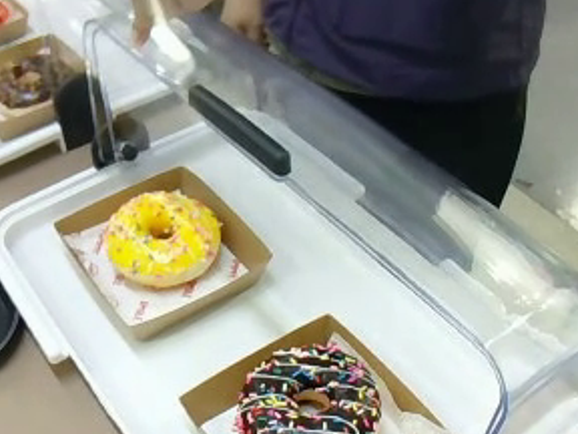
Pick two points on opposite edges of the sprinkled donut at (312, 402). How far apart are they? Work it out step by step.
True size ~ 9.1 cm
Edges: (239, 408), (380, 408)
Size in the image = 380 - 239 = 141 px
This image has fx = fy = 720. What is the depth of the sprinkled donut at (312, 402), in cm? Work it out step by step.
Distance = focal length * true size / size in the image = 720 * 9.1 / 141 = 46.5 cm
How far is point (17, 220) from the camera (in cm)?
62.5
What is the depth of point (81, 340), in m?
0.550
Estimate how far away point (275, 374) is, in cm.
47.7
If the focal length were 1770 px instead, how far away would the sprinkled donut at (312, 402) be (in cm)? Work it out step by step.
Distance = focal length * true size / size in the image = 1770 * 9.1 / 141 = 114.2 cm
